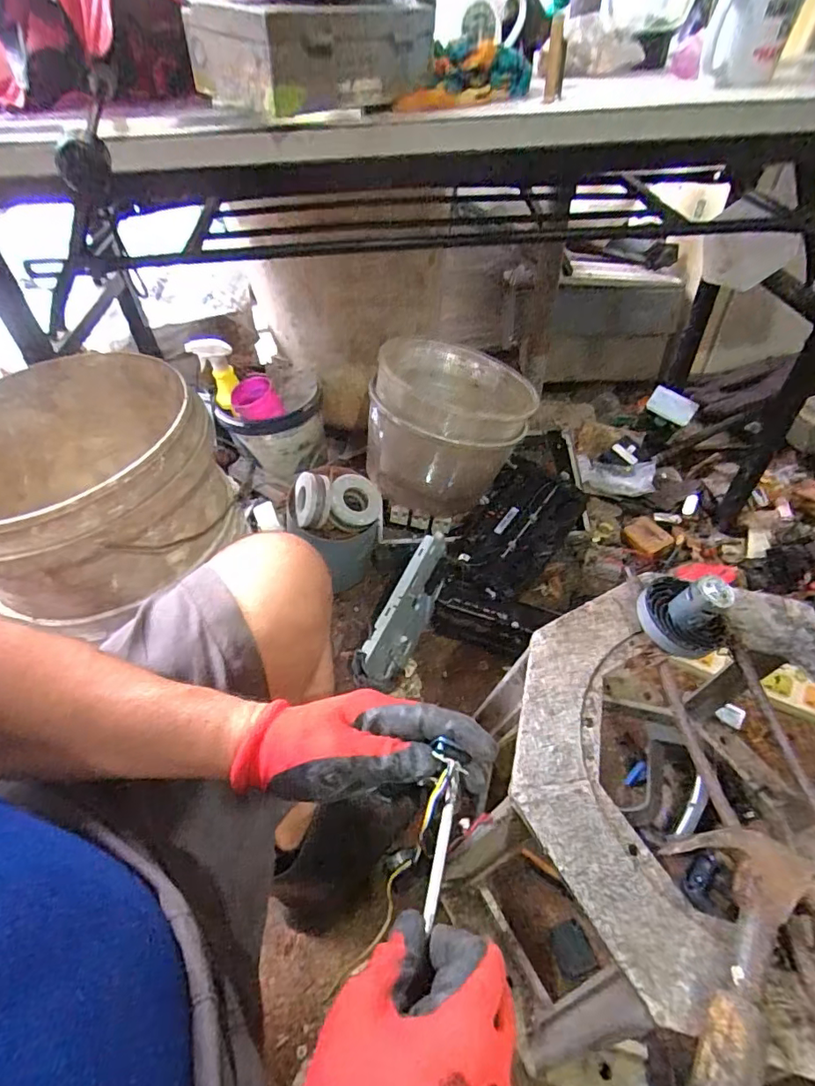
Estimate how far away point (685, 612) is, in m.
0.477
